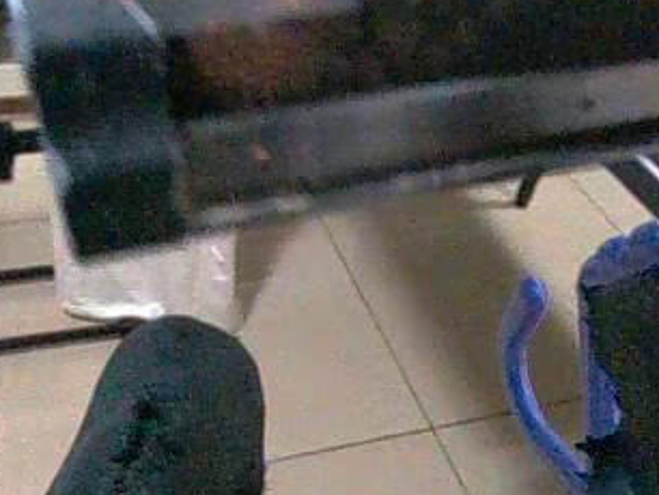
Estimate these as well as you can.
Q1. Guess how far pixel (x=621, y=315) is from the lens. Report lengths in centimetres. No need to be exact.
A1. About 9 centimetres.

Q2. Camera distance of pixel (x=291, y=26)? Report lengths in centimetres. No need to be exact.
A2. Its depth is about 5 centimetres.

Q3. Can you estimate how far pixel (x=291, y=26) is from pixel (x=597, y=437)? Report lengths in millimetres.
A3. Looks like 63 millimetres.

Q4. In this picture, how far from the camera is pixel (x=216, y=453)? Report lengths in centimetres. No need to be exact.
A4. Roughly 8 centimetres from the viewpoint.

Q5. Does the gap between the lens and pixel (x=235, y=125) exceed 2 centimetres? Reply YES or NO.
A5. YES

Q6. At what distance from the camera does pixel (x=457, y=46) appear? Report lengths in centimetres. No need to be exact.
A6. I'd estimate 5 centimetres.

